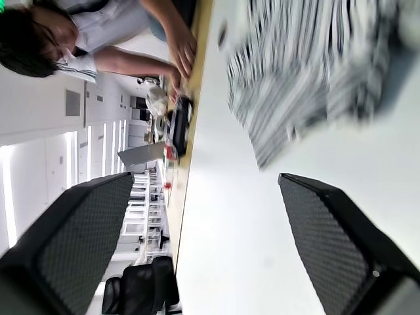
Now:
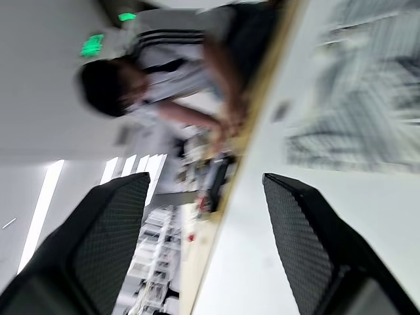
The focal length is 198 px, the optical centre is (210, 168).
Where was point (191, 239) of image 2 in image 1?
[168, 187]
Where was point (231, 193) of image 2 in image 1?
[193, 134]
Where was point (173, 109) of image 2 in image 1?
[113, 59]
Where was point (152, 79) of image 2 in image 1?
[78, 21]
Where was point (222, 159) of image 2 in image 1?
[178, 102]
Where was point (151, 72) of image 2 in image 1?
[74, 13]
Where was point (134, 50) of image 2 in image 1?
out of view
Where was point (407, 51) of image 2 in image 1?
out of view
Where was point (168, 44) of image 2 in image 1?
out of view
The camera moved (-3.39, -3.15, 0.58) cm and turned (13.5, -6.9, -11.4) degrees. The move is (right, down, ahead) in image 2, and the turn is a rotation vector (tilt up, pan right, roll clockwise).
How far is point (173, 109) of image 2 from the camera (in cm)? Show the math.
Same point in image 1: (113, 59)
Lens distortion: small
Corrected for the turn = (113, 59) rotated by (-13.5, 6.9, 11.4) degrees = (164, 105)
Shift in x = 164 − 173 = -9 px, too small to triangulate
Depth ≈ 103.0 cm
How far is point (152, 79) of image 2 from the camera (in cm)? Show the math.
Same point in image 1: (78, 21)
Lens distortion: small
Corrected for the turn = (78, 21) rotated by (-13.5, 6.9, 11.4) degrees = (145, 73)
Shift in x = 145 − 152 = -7 px, too small to triangulate
Depth ≈ 90.4 cm
